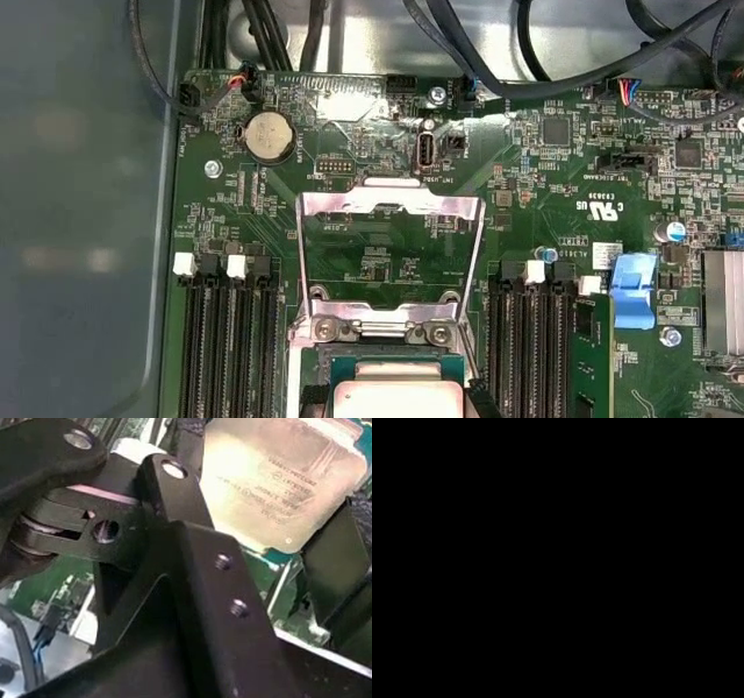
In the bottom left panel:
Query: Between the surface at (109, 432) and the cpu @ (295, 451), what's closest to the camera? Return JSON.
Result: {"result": "cpu @ (295, 451)"}
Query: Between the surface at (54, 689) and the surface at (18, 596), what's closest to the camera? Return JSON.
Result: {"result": "surface at (54, 689)"}
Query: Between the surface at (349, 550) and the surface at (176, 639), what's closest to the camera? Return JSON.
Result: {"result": "surface at (176, 639)"}
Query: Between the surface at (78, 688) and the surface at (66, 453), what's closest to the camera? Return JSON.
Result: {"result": "surface at (78, 688)"}
